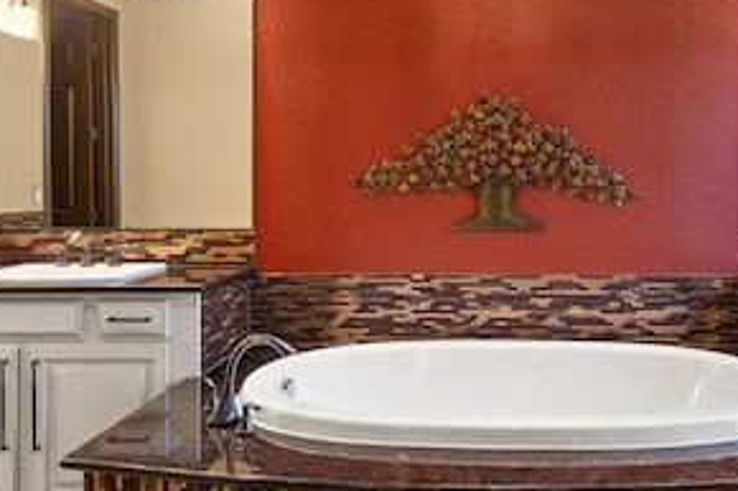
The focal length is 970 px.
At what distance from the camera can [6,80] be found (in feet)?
13.2

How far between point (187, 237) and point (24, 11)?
3.59 ft

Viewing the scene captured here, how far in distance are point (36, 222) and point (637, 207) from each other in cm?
237

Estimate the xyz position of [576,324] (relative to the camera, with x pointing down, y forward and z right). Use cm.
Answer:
(31, 373, 81)

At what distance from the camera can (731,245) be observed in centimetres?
368

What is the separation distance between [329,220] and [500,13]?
3.43ft

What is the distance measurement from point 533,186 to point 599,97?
1.41ft

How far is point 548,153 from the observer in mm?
3694

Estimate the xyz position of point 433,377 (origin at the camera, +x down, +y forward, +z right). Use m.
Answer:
(0.46, 3.41, 0.23)

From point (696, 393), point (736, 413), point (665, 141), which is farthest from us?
point (665, 141)

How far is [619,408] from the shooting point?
3.27 m

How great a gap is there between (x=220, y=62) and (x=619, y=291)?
5.89ft

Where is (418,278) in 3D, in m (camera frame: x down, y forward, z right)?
(0.13, 3.83, 0.20)

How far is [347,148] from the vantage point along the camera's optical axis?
12.6 feet

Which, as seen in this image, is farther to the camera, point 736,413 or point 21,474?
point 21,474

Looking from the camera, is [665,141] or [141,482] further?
[665,141]

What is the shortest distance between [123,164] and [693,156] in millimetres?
2237

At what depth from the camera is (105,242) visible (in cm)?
402

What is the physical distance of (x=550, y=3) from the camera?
12.1 feet

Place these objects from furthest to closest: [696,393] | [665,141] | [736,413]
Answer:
[665,141]
[696,393]
[736,413]

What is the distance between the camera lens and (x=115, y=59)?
3.95m

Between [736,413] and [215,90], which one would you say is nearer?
[736,413]

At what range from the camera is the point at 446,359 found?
3432 millimetres
